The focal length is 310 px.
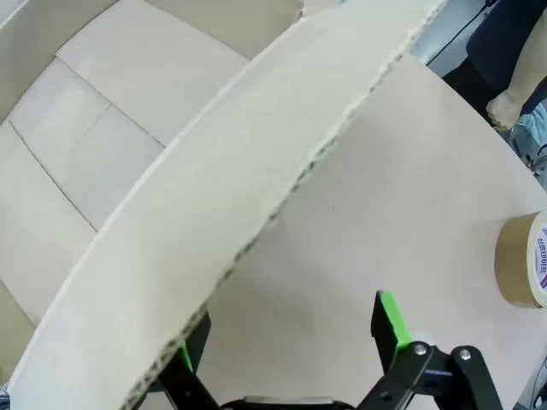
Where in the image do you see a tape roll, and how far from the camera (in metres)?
(523,260), 0.236 metres

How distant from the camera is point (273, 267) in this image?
0.832 feet

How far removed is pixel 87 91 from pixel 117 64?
4.3 centimetres

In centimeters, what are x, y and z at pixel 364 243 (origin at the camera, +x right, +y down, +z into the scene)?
(8.1, 2.6, 26.5)

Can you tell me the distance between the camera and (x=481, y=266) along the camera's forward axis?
27.5 centimetres

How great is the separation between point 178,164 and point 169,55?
19.4 cm

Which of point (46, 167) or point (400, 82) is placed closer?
point (46, 167)

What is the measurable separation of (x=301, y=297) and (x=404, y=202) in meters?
0.134

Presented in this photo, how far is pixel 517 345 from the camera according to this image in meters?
0.265

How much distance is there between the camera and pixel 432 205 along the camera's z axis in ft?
0.915

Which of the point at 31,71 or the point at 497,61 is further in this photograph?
the point at 497,61

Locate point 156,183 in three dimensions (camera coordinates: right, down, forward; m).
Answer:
(-0.062, -0.016, 0.152)

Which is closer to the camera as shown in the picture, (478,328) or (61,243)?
(61,243)

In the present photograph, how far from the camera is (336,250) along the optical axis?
0.261 m

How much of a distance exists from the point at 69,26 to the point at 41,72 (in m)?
0.064

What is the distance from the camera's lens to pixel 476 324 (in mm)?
264

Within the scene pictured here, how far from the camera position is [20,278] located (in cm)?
22.3

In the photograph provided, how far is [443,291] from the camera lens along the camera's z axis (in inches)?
10.47
